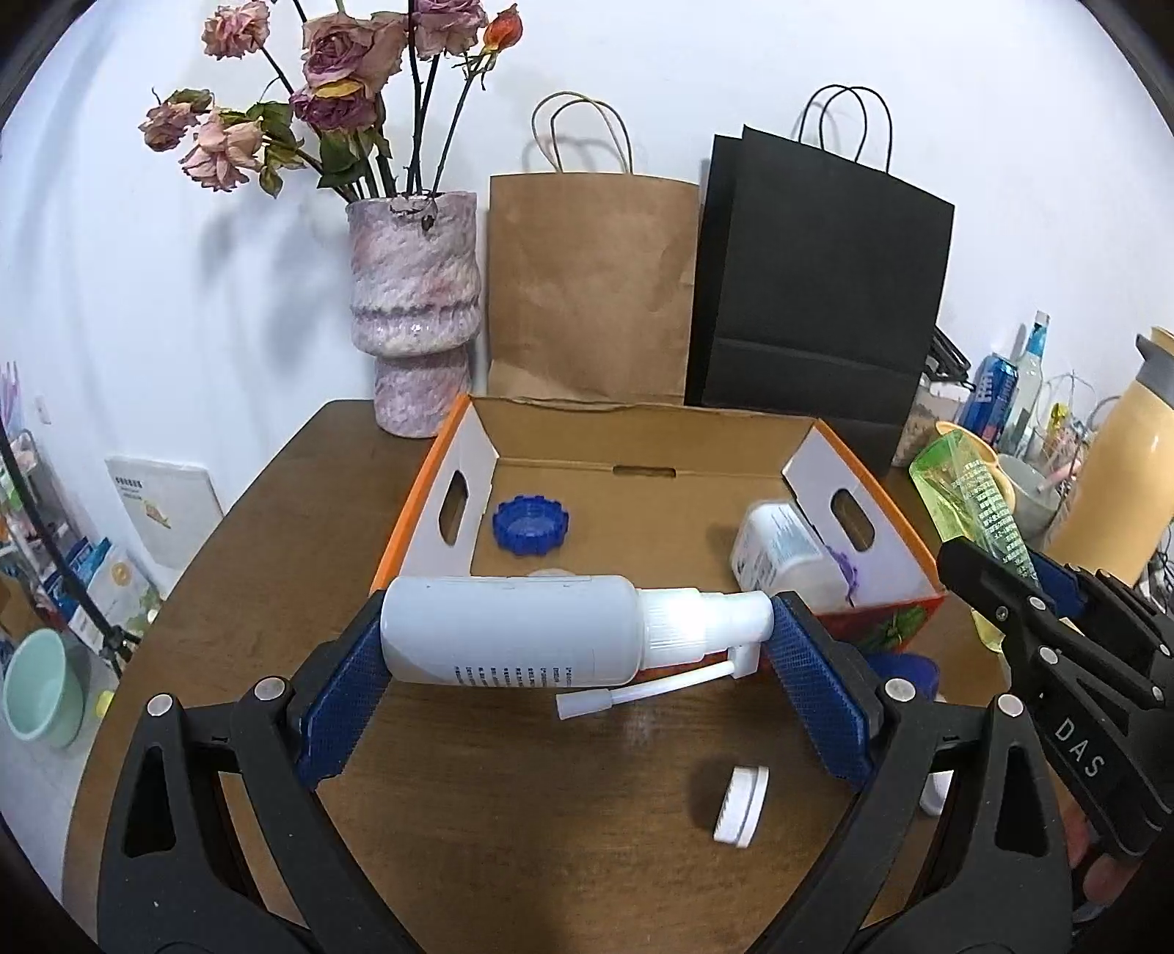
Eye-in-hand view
If two balls were rolled at equal speed straight from the camera, one to the white lid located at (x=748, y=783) and one to the white bottle located at (x=450, y=630), which object would be hit later, the white bottle located at (x=450, y=630) or the white lid? -> the white lid
Rebuilding this photo as paper cutout layers, should the white bottle located at (x=450, y=630) be placed behind the blue cap located at (x=527, y=525)? -> no
If someone at the camera is told to take the rightmost of the two, which do they pick, the white bottle located at (x=450, y=630) or the white lid? -> the white lid
If this photo were mirrored top-to-bottom, would the white lid appear on the left or right of the blue cap located at (x=527, y=525)? -> right
If a sonar at the camera pinged, whose echo would come back first, the blue cap located at (x=527, y=525) or the white lid? -> the white lid
